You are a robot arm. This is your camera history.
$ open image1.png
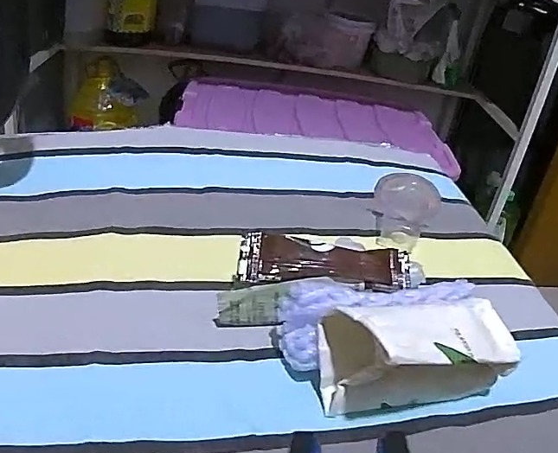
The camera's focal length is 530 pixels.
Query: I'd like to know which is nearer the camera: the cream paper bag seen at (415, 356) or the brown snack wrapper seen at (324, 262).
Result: cream paper bag
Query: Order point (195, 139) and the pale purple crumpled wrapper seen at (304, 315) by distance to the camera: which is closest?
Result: pale purple crumpled wrapper seen at (304, 315)
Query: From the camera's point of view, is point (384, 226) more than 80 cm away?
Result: No
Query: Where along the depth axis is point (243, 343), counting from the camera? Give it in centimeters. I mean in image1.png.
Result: 26.2
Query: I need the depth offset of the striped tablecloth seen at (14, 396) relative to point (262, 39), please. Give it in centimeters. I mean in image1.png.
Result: -101.1
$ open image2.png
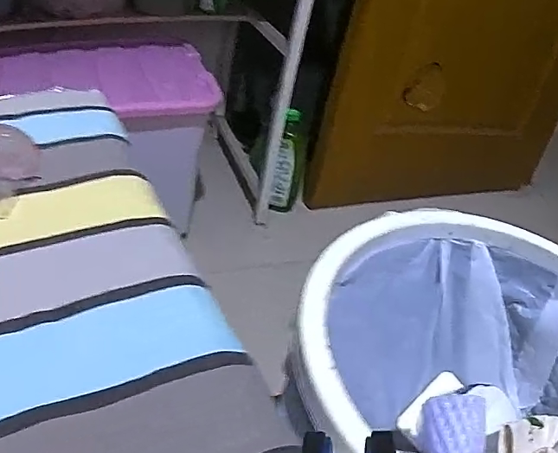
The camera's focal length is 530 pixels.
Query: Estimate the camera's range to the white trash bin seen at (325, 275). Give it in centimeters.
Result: 27.5
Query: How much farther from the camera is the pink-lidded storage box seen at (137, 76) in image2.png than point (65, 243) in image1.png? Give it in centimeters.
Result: 66.2
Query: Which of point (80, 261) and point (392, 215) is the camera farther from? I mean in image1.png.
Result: point (392, 215)
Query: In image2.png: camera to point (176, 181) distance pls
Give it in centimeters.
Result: 97.6
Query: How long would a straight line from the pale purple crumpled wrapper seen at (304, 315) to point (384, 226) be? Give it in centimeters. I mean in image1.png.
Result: 14.7
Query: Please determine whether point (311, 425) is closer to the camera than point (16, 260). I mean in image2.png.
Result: Yes
